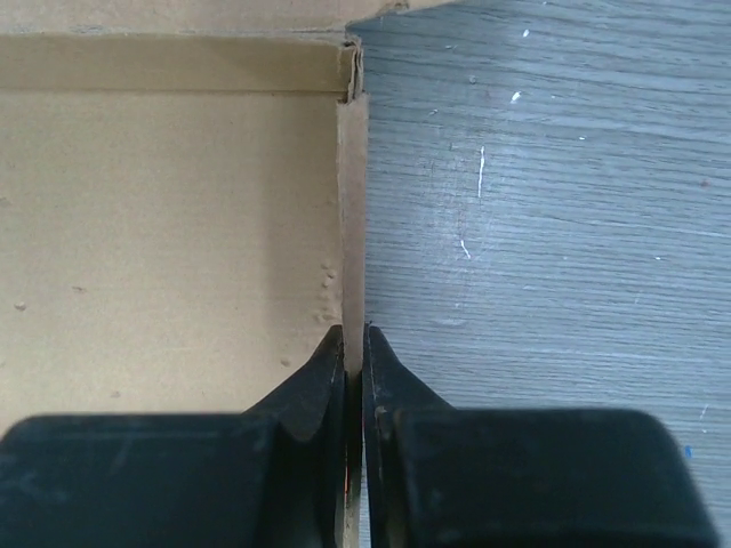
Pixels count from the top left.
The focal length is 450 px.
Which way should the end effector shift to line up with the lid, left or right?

Relative to the gripper, the lid is on the left.

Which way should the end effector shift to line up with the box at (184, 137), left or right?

Relative to the gripper, the box is on the left.

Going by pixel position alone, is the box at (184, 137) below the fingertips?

No.

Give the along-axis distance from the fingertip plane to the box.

The box lies ahead of the gripper tips, along the gripper axis, by 4.0 cm.

